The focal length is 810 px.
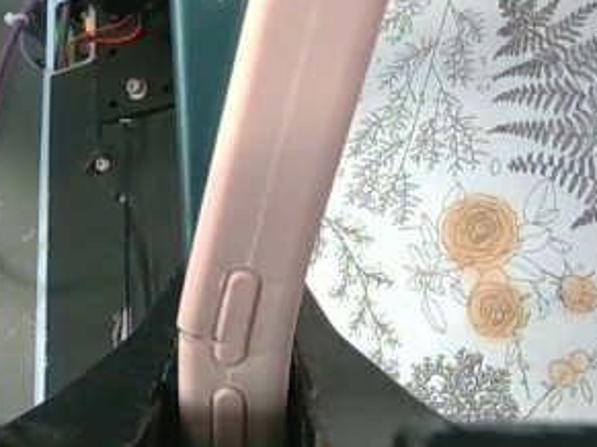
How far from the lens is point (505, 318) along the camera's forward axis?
406 millimetres

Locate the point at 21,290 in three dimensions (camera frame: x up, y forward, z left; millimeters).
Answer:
(-43, 512, 180)

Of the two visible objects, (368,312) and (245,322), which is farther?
(368,312)

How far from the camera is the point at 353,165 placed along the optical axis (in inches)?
18.02

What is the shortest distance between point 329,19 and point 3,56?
1.832 feet

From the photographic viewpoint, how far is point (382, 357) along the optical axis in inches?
16.61

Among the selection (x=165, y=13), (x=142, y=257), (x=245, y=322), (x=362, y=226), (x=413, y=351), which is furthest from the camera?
(x=165, y=13)

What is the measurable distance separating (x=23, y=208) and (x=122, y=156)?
0.081 metres

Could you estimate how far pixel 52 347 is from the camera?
49.0 cm

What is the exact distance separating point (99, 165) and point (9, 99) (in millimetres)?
109

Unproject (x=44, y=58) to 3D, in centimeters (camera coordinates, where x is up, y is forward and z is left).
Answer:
(12.0, 56.5, 18.4)

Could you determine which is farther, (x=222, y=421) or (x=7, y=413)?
(x=7, y=413)

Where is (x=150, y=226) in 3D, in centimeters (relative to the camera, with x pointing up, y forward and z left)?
(-0.2, 49.0, 9.1)

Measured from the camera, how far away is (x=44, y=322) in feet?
1.635

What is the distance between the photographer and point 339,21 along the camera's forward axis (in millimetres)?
68

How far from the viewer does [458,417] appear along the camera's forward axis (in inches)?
15.79

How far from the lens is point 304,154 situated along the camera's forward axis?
0.073 m

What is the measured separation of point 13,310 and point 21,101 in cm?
15.2

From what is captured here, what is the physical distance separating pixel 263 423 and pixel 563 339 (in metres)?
0.336

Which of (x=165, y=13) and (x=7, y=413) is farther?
(x=165, y=13)

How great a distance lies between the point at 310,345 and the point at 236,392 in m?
0.021

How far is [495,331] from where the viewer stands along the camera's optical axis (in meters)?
0.406

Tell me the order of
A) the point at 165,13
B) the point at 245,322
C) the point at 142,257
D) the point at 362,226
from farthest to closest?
the point at 165,13 → the point at 142,257 → the point at 362,226 → the point at 245,322
